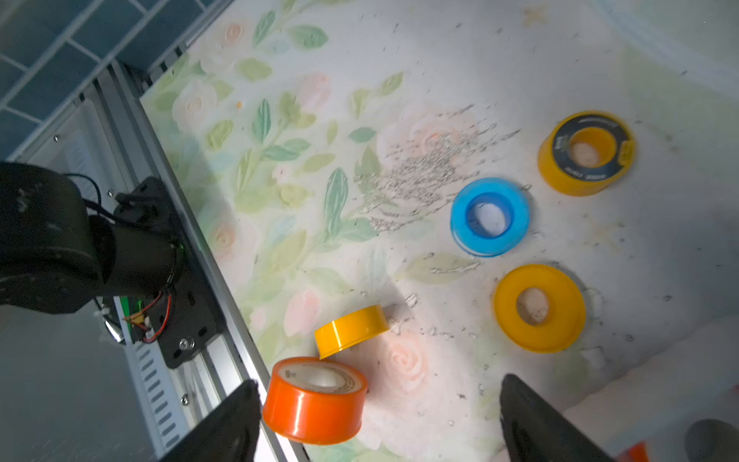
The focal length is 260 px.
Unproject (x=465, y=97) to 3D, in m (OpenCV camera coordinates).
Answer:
(0.084, -0.119, 0.235)

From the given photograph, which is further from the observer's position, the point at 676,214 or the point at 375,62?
the point at 375,62

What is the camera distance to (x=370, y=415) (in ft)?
0.697

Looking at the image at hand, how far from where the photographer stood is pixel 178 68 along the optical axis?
1.120 ft

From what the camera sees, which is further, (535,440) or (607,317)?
(607,317)

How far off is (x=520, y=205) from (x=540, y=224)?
3.0cm

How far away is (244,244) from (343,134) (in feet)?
0.483

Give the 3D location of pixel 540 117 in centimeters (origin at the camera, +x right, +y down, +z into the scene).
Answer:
(14.0, -9.5, 21.7)

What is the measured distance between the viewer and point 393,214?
0.769 feet

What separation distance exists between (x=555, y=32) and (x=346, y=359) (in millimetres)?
320

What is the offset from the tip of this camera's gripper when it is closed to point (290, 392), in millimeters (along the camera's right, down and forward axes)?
(-53, 39, 68)

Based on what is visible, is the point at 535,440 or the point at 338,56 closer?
the point at 535,440

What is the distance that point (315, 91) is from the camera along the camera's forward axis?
0.915 feet

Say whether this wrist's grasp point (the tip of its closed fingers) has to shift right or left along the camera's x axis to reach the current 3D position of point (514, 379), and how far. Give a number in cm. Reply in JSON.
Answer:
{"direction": "right", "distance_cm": 4.8}

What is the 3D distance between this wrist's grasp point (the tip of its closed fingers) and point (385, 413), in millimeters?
140

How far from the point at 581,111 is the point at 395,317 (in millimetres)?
217

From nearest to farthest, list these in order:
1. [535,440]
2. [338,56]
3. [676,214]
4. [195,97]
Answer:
[535,440] < [676,214] < [338,56] < [195,97]

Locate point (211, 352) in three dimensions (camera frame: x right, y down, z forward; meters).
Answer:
(-0.162, 0.105, 0.259)

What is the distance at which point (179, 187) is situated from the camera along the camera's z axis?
308mm

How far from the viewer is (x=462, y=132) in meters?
0.231

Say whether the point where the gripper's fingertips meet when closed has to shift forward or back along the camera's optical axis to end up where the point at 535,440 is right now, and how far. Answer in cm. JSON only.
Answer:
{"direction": "back", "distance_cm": 2.3}

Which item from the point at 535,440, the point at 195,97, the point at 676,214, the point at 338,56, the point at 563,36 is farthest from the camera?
the point at 195,97

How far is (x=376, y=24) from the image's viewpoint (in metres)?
0.273

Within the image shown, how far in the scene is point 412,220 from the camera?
230mm

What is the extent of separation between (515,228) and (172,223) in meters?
0.339

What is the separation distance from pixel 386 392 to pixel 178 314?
219 mm

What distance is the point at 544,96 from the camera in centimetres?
21.8
